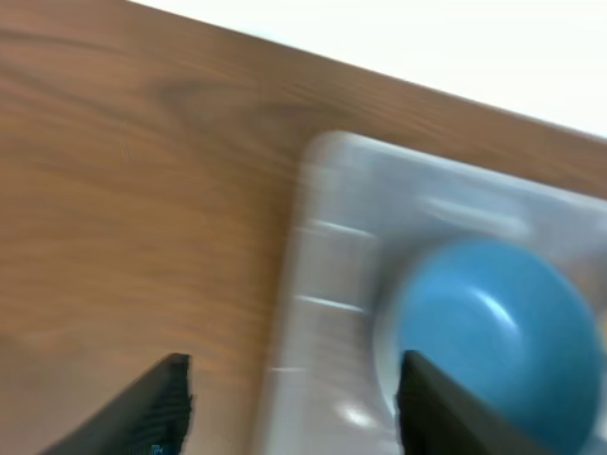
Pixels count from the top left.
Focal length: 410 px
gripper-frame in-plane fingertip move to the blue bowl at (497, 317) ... Right: 18.7 cm / down: 15.6 cm.
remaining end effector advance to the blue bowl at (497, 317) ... 21.6 cm.
